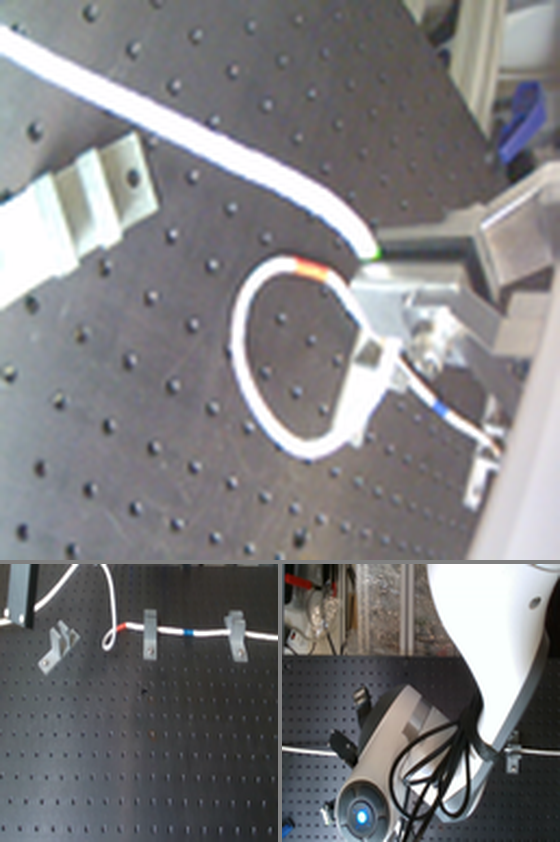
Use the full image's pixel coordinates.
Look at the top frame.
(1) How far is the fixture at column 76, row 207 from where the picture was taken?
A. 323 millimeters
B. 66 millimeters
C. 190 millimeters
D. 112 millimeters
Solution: C. 190 millimeters
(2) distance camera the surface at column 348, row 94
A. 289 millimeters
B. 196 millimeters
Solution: A. 289 millimeters
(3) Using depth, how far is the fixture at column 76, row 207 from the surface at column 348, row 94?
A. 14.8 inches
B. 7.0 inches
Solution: B. 7.0 inches
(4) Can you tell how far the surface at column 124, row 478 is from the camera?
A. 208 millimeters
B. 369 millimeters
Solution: A. 208 millimeters
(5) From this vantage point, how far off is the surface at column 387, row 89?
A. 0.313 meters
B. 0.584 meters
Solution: A. 0.313 meters
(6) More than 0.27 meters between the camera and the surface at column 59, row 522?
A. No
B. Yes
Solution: A. No
